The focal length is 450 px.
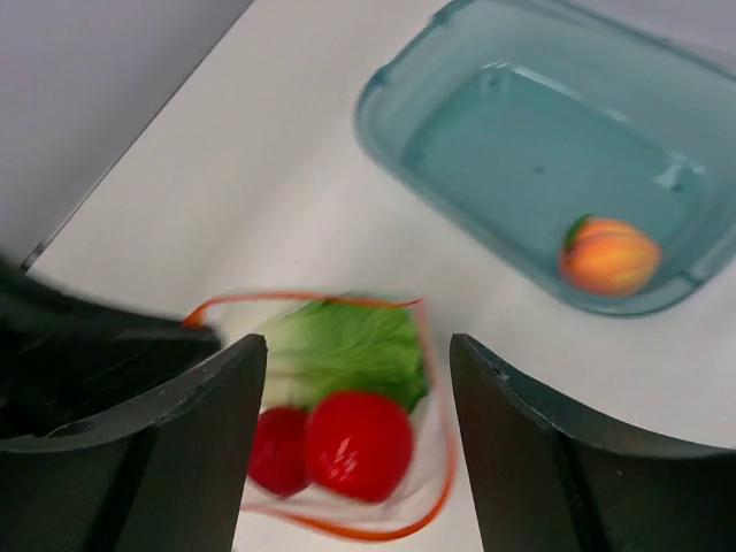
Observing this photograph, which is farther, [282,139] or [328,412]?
[282,139]

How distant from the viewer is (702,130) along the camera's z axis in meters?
0.421

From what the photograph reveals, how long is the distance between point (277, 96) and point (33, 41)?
0.310m

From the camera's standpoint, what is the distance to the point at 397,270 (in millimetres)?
490

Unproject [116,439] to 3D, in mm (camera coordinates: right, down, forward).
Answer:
(-36, 23, 65)

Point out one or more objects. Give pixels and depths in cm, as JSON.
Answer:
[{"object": "peach", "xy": [610, 257], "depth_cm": 36.8}]

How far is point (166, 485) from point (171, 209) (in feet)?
1.931

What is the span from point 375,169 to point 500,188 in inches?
5.83

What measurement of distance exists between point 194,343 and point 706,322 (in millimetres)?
427

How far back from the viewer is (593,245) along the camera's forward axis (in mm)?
376

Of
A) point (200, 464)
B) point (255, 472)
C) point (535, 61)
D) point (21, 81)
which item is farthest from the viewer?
point (21, 81)

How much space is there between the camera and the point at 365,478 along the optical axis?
294 mm

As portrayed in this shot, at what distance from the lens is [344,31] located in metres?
0.629

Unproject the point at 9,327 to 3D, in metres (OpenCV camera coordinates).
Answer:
(-0.150, 0.020, 0.187)

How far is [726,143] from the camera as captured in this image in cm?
40.5

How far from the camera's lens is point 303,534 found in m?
0.427

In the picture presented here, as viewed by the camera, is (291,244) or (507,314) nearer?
(507,314)

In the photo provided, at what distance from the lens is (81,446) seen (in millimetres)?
57
